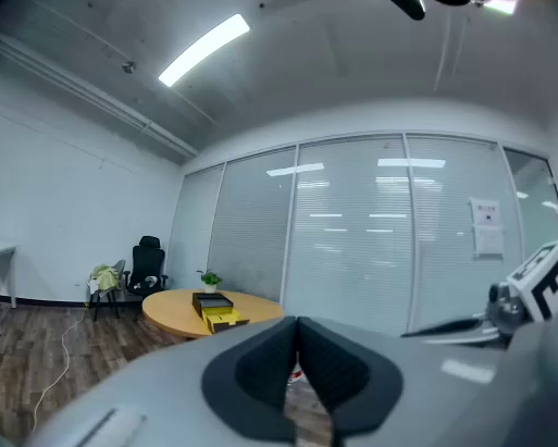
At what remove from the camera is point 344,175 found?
57.02 inches

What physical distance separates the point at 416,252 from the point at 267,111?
253.0 centimetres

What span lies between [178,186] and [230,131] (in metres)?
1.36

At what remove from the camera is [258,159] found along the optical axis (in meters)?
2.00

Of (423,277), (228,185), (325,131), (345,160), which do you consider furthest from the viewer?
(228,185)

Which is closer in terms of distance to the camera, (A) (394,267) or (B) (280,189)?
(A) (394,267)

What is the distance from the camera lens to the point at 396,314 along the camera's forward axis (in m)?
0.97

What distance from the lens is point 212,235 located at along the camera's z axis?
204.1cm

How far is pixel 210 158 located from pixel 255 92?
4.218 ft

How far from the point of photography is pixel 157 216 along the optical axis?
2.49 m

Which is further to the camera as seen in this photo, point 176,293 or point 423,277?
point 176,293

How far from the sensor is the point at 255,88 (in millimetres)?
2235

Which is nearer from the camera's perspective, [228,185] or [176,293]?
[176,293]

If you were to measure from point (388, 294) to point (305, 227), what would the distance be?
91.1cm

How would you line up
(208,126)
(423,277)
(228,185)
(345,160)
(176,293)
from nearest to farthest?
(423,277) → (176,293) → (345,160) → (228,185) → (208,126)

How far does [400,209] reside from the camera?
1.15m

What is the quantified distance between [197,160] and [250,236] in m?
1.94

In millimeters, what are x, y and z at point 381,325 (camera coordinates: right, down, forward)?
(792, 796, 1002)

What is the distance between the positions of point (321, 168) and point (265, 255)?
1036 mm

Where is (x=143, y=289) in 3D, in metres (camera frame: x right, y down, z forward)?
(-1.896, 0.878, 1.824)

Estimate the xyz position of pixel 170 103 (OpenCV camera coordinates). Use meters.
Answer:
(-1.762, -1.937, 2.097)

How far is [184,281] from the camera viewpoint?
84.45 inches

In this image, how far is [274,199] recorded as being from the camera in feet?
5.68
